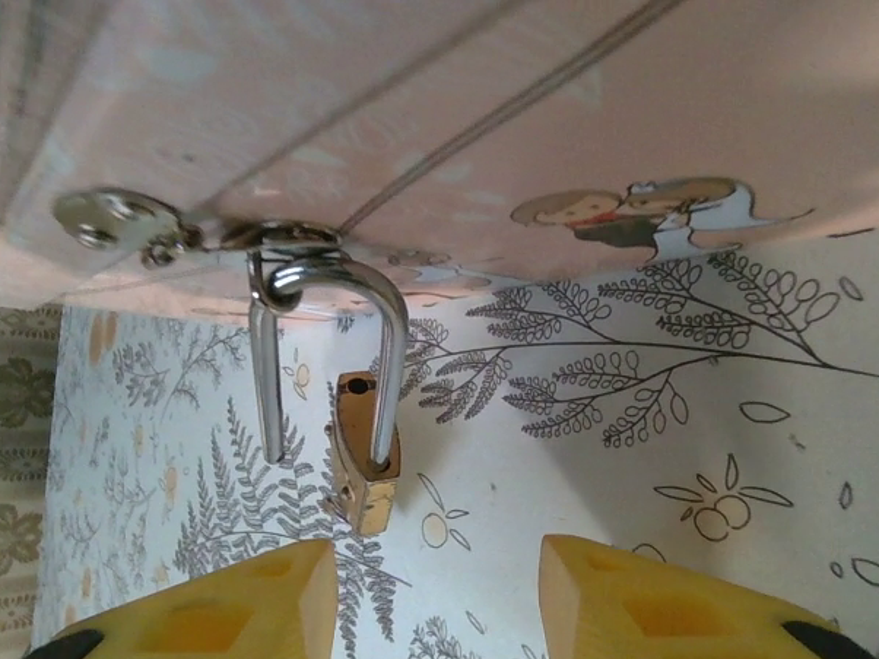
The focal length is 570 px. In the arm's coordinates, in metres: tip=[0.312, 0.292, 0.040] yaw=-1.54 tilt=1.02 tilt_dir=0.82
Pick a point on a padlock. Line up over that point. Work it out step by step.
Padlock: pixel (362, 491)
Going straight down, the gripper lands at: (539, 551)
Offset right in the image ~ -0.036 m
Offset up in the image ~ 0.011 m
Image right, in the arm's axes = (cos(yaw), sin(yaw)) = (cos(-1.54), sin(-1.54)) = (0.031, -1.000)
Image up, in the arm's axes = (-sin(yaw), cos(yaw)) = (1.000, 0.031)
Move = offset right * image right + offset up * image up = -0.036 * (0.031, -1.000) + 0.011 * (1.000, 0.031) = (0.010, 0.036) m
New position = tip + move = (0.312, 0.292) + (0.010, 0.036) = (0.322, 0.328) m
Distance to move = sqrt(0.010**2 + 0.036**2) = 0.037 m
Lined up before moving (within 0.02 m)? 0.037 >= 0.02, so no
